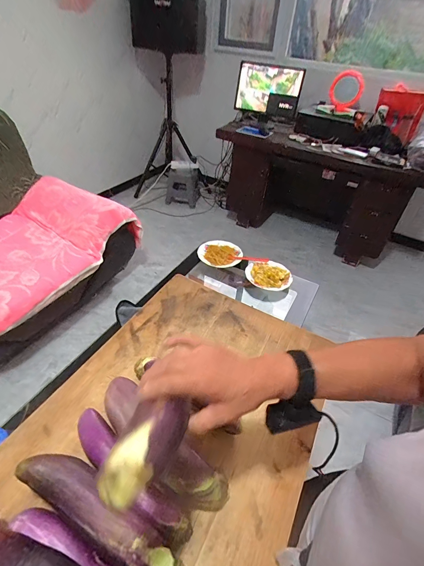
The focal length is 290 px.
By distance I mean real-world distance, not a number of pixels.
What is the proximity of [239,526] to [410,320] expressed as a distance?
1853 millimetres

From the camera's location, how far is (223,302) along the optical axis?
695mm

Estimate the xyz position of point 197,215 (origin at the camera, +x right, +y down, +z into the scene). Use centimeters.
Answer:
(-12.0, -56.4, 247.7)

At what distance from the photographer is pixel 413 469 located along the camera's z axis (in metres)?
0.229

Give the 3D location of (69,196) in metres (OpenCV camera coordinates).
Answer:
(-0.764, -0.465, 1.578)

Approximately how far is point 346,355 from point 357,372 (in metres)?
0.023

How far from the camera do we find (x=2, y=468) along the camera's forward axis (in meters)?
0.435

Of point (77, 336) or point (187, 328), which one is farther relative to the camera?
point (77, 336)

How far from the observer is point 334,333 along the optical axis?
5.569 feet

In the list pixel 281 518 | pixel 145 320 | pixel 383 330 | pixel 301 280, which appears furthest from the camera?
pixel 383 330

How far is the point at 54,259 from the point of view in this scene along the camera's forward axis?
4.471 ft

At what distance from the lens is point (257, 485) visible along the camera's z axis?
17.57 inches

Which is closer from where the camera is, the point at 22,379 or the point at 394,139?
the point at 22,379

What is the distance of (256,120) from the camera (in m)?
2.087

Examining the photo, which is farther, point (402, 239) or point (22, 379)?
point (402, 239)

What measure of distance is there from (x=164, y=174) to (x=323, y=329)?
6.193 feet

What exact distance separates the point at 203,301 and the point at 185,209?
204.3 cm

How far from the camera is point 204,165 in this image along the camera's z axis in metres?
2.679

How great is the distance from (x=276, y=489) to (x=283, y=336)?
28.6 centimetres

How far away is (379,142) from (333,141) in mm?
285

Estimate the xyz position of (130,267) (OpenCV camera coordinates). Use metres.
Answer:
(-0.520, -0.096, 1.885)

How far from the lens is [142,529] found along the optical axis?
354mm

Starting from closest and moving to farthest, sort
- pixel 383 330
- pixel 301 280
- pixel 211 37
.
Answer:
pixel 301 280 → pixel 383 330 → pixel 211 37
